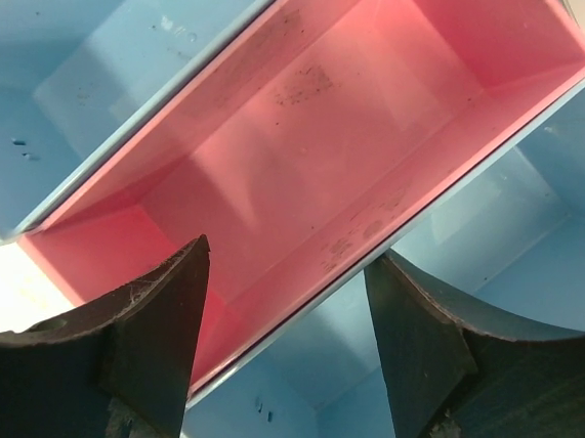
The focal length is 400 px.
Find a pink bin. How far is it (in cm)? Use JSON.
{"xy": [402, 59], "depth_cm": 18.7}
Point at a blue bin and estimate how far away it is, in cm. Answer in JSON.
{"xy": [83, 36], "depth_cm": 19.0}
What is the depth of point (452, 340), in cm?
6.9
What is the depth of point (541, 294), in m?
0.181
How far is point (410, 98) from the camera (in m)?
0.189
